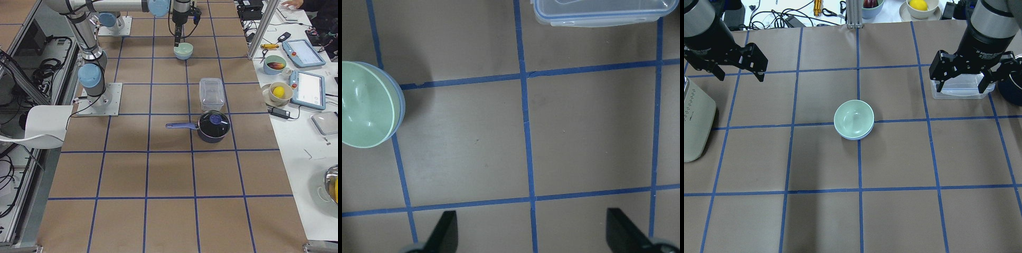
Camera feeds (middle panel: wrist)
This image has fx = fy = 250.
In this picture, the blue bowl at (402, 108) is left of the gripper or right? Left
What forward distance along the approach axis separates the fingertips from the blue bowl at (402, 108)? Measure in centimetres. 24.4 centimetres
